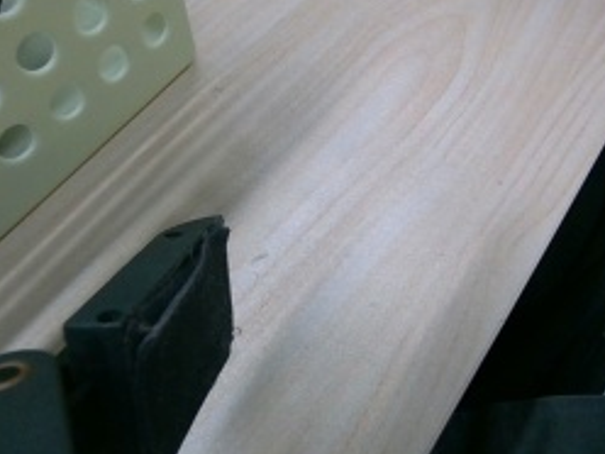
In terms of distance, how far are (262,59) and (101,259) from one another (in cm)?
7.8

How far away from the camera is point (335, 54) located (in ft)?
0.560

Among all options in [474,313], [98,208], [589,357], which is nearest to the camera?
[474,313]

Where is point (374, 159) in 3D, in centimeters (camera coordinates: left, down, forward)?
(-2.1, -1.9, 15.0)

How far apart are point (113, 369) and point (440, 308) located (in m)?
0.083

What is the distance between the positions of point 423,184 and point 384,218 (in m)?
0.016

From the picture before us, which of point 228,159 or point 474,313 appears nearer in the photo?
point 474,313

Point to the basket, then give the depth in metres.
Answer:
[8, 72], 0.118 metres

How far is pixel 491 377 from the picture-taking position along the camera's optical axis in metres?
0.209

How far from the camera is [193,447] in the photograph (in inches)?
4.62

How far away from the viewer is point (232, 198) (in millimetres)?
146

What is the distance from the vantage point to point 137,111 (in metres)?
0.158

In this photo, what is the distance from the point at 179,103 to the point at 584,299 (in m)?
0.176

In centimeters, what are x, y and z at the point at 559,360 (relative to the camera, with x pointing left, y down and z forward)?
(-10.3, 5.4, 20.2)

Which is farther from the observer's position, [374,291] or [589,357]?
[589,357]

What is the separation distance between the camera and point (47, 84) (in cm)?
12.7

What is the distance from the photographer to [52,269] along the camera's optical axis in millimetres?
139

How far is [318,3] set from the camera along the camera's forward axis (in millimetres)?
183
